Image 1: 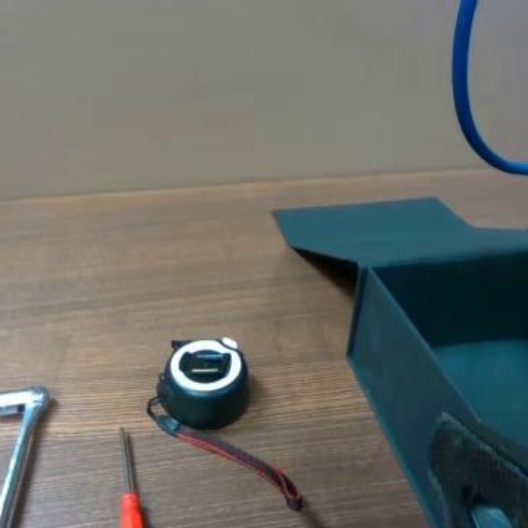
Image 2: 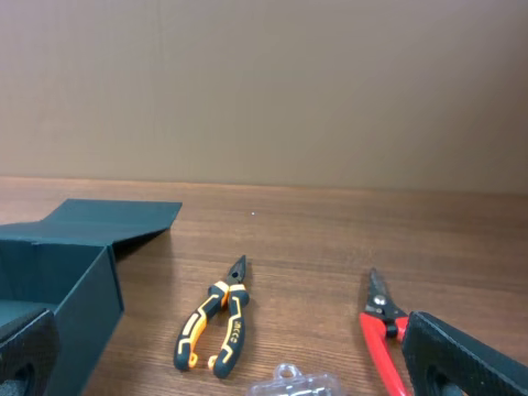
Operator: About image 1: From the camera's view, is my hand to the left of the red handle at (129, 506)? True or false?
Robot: false
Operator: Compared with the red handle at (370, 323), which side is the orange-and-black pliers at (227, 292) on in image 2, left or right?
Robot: left
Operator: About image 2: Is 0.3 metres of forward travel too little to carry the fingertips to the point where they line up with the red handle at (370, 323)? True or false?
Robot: false
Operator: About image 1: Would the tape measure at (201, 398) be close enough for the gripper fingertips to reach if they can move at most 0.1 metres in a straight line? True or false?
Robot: false
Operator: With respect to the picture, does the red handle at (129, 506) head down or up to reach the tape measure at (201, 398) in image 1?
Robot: up
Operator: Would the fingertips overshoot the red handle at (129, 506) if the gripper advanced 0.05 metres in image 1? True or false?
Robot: false
